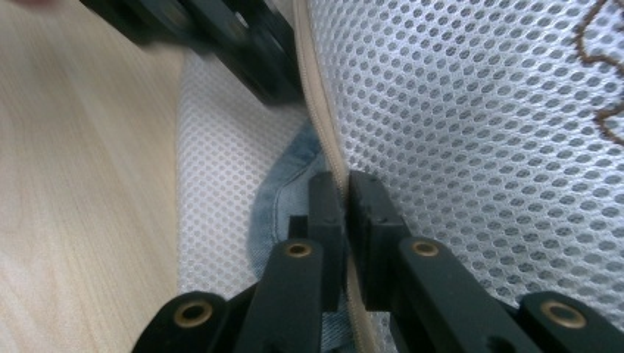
Which one is farther, camera-wise: the point at (539, 224) or the point at (212, 189)? The point at (212, 189).
From the point at (144, 283), how far is the point at (534, 27)? Roughly 6.6in.
farther from camera: the point at (144, 283) or the point at (439, 171)? The point at (144, 283).
Determine the distance from the point at (439, 171) to the point at (539, 224). Roughly 1.2in.
Please estimate how far the point at (47, 96) lies from the point at (604, 161). Roughly 9.0in.
I want to know how far the point at (604, 161) is from the camera. Roughly 3.3in.
Give me the range from the camera to the point at (47, 96). Roughly 6.4in.
Are the camera and the point at (534, 27) separated by more than 5in? No.
